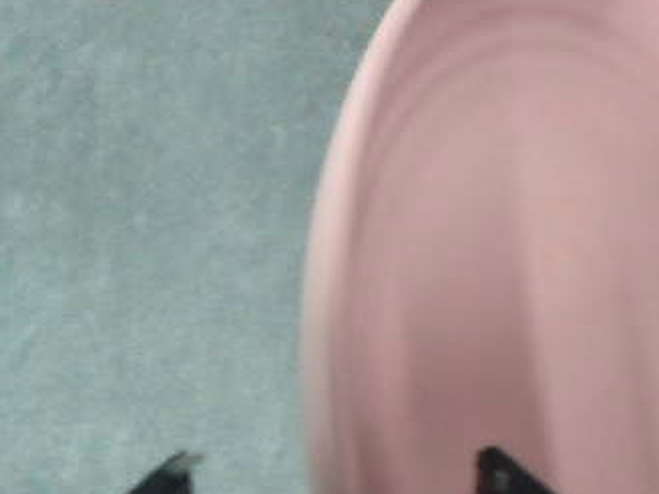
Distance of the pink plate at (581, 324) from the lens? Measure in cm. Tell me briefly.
Estimated at 16.4 centimeters.
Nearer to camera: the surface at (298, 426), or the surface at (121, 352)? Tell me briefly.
The surface at (298, 426), I think.
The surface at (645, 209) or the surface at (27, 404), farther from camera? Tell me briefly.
The surface at (27, 404) lies farther out.
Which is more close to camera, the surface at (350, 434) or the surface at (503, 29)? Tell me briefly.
That's the surface at (350, 434).
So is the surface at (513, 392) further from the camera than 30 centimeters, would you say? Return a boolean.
False
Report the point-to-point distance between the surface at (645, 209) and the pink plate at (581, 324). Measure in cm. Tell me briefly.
Roughly 4.3 centimeters in a straight line.
